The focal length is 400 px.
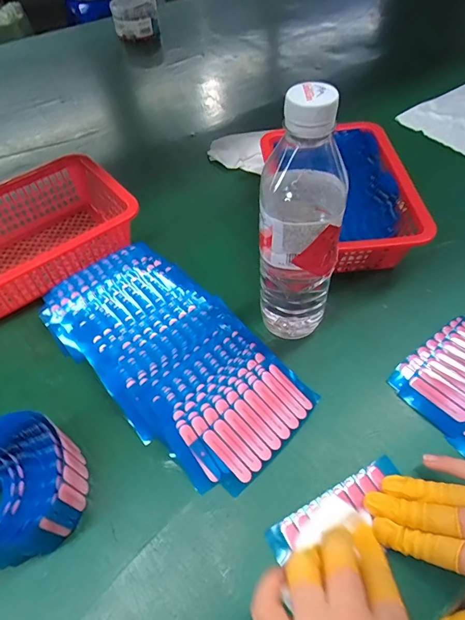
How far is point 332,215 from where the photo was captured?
321 mm

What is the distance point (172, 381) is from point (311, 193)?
0.195 m

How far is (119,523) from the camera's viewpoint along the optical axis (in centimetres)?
30.6

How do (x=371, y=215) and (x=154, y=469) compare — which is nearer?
(x=154, y=469)

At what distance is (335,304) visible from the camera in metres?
0.423

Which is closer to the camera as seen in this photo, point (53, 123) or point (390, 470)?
point (390, 470)

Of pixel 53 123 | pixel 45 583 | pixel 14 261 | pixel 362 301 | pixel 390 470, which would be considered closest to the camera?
pixel 45 583

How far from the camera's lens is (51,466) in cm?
28.2

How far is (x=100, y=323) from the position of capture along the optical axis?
0.389 m

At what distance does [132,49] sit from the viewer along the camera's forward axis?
36.48 inches

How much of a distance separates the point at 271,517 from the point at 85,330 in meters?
0.239

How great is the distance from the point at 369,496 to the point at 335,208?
22.4 cm

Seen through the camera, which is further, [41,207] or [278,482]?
[41,207]

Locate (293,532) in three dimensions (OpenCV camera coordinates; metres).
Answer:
(0.046, 0.168, 0.300)

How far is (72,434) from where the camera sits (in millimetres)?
348

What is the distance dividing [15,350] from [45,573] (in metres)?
0.209

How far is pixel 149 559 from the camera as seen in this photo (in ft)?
0.956

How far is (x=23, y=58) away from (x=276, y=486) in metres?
1.001

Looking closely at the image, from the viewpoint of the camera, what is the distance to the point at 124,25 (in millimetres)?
890

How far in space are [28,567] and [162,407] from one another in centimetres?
14.6

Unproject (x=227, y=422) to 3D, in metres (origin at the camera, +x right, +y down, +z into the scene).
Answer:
(-0.004, 0.093, 0.327)

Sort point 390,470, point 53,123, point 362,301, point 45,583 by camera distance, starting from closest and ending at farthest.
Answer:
1. point 45,583
2. point 390,470
3. point 362,301
4. point 53,123

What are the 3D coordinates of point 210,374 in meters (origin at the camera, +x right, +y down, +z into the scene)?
(-0.019, 0.056, 0.345)
